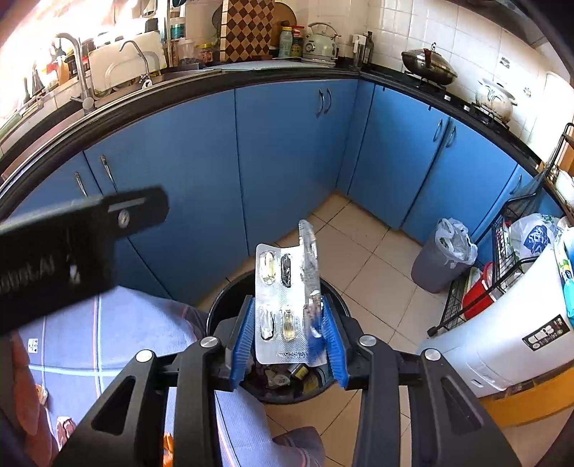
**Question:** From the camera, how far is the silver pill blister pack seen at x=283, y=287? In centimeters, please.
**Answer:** 13.4 cm

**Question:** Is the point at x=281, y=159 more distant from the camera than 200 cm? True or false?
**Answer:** false

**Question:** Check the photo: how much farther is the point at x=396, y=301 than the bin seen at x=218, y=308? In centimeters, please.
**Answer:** 59.7 cm

